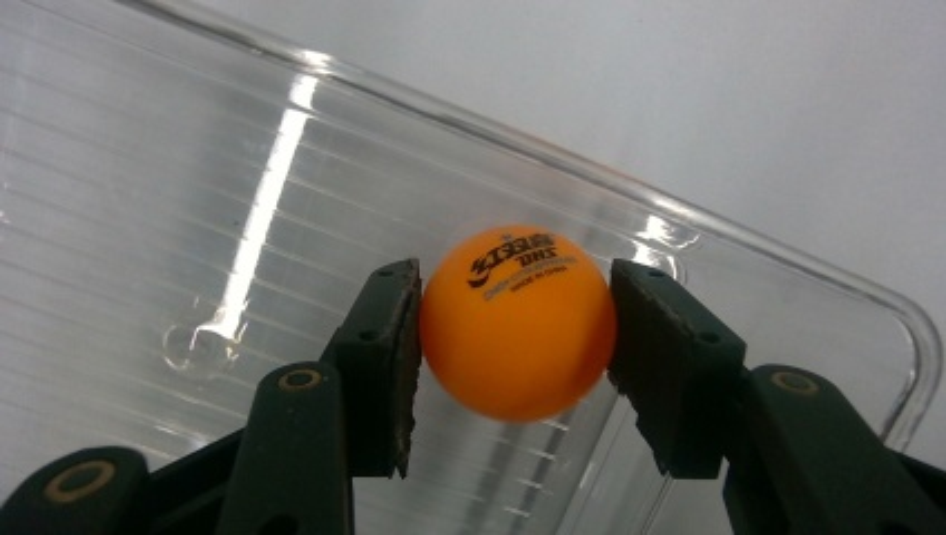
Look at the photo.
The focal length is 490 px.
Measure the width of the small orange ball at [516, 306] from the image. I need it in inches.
1.3 in
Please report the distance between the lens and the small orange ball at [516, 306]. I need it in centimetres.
7.6 cm
